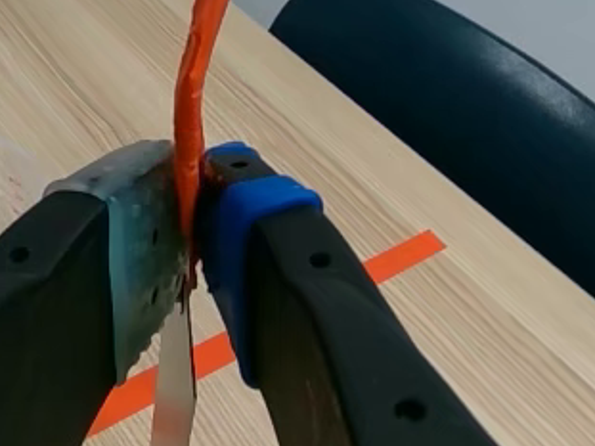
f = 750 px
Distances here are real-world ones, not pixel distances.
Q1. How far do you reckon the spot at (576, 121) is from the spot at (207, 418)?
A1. 38.7 cm.

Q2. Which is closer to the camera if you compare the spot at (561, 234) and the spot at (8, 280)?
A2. The spot at (8, 280).

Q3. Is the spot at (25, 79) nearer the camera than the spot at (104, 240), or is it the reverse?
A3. The spot at (104, 240).

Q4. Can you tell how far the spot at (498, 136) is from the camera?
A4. 63.7 cm.

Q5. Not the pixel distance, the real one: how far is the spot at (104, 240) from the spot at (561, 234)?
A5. 55.6 cm.

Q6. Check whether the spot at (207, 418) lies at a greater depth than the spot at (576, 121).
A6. No.

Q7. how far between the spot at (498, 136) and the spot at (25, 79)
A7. 39.2 cm.

